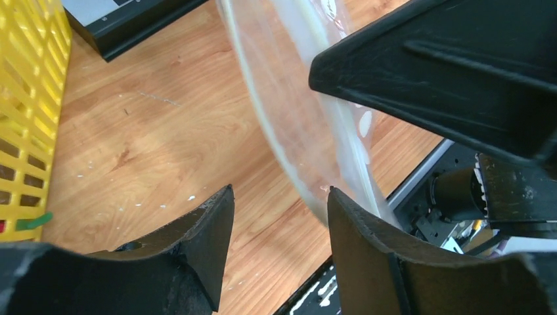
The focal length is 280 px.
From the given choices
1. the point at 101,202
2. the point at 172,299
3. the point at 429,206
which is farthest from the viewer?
the point at 429,206

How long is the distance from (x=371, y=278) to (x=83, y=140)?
0.273m

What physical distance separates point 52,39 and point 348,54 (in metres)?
0.234

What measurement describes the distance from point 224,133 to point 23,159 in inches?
6.25

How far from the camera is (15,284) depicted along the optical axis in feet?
0.104

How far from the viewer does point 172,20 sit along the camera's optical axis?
11.80 inches

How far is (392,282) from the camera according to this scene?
6.5 centimetres

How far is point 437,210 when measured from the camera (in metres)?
0.349

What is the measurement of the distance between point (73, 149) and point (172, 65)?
0.399ft

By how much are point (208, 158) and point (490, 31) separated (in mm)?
246

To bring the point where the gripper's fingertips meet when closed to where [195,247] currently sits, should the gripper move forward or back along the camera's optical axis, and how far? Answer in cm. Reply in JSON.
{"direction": "back", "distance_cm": 6.6}

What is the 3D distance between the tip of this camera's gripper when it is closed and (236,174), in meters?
0.149

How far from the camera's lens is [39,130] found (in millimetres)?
202

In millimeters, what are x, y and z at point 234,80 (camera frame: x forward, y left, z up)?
(312, 54, 88)

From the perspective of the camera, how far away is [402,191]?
1.144ft

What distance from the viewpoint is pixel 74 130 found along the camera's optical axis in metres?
0.252

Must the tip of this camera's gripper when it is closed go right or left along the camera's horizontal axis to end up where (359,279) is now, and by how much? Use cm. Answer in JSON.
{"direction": "right", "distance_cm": 2.6}

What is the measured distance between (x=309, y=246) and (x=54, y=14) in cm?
29.9

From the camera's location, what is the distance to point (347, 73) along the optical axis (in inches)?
4.12

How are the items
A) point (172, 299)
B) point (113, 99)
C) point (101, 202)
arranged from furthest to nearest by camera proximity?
point (113, 99) > point (101, 202) > point (172, 299)

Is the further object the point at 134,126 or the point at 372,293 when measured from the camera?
the point at 134,126

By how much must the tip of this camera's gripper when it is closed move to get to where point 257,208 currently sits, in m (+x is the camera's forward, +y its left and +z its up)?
(0.141, 0.025, -0.032)

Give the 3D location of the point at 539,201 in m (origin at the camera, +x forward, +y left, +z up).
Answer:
(0.235, -0.214, -0.034)

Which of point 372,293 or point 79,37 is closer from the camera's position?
point 372,293

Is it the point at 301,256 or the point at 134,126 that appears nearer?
the point at 134,126

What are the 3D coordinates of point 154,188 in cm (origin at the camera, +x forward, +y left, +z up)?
(26.3, 12.0, -2.6)

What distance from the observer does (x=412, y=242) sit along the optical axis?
83 mm
